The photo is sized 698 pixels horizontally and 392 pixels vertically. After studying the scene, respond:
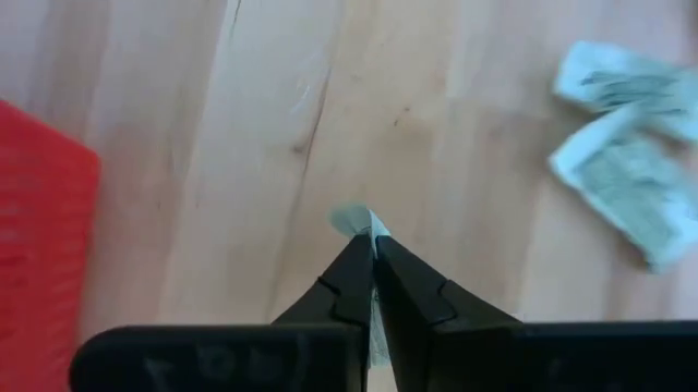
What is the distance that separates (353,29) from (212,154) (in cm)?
7.3

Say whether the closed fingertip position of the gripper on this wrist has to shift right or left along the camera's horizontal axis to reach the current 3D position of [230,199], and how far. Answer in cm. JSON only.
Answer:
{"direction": "left", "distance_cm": 5.5}

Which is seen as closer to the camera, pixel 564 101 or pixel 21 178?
pixel 21 178

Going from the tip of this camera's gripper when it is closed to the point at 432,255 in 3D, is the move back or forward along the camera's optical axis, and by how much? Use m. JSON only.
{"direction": "forward", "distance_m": 0.023}

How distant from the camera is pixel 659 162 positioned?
0.422ft

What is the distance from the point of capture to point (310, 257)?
134 millimetres

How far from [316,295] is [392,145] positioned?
79 millimetres

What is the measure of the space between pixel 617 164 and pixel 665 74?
0.038 m

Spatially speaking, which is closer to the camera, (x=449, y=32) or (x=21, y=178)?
(x=21, y=178)

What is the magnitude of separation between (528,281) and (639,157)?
0.060m

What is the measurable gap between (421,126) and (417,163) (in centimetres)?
1.4

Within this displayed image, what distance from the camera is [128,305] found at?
134 millimetres

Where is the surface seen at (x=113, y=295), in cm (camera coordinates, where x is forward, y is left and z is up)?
(13.4, 8.9, -3.9)

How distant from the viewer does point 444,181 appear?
5.26 inches

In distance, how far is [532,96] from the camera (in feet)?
0.440

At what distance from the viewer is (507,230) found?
132mm

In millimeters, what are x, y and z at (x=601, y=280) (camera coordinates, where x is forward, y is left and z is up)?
(131, -95, -32)

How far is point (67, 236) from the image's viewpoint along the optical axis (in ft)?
0.397

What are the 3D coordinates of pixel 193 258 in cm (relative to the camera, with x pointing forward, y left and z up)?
(13.5, 5.8, -2.5)

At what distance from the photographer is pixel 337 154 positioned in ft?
0.443

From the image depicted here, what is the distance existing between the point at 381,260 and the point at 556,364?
0.058 m

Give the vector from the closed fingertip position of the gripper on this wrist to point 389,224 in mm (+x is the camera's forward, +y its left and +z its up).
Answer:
(24, -6, 7)

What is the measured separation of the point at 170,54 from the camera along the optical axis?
138 mm

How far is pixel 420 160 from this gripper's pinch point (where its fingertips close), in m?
0.044
